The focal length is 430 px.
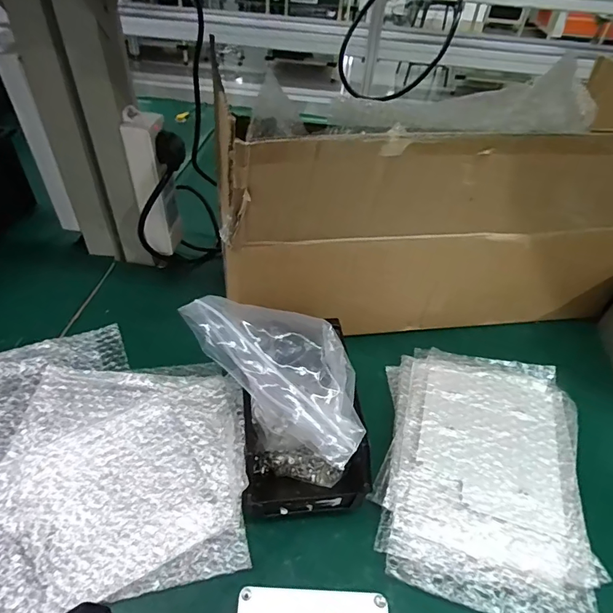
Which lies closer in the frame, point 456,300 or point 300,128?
point 300,128

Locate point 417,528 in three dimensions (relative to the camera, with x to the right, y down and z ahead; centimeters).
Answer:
(9.3, 18.6, 36.2)

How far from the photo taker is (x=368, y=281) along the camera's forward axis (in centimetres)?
48.0

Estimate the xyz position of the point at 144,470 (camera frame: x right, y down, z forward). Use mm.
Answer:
(-143, 144, 372)

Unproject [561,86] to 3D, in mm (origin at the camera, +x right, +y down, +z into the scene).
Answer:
(254, -219, 444)

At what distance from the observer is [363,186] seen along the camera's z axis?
0.367 metres

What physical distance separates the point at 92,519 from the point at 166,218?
345 mm

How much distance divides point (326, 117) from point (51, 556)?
47.6cm

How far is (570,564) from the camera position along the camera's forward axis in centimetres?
34.7

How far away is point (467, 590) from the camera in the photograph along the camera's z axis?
0.337 metres

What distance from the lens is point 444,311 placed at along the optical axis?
0.538m

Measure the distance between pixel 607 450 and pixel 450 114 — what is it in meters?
0.391

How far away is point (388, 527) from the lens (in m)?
0.368

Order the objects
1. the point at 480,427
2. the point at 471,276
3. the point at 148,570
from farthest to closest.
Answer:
the point at 471,276 → the point at 480,427 → the point at 148,570

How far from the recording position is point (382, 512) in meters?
0.379

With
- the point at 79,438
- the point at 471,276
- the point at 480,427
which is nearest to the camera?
the point at 79,438

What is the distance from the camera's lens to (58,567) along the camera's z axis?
0.319m

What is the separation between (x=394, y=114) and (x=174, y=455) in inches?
16.55

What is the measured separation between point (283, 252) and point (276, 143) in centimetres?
11.9

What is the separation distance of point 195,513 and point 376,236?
0.971ft

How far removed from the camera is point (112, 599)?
0.311 m

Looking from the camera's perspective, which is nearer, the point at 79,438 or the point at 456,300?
the point at 79,438

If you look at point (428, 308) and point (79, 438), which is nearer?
point (79, 438)
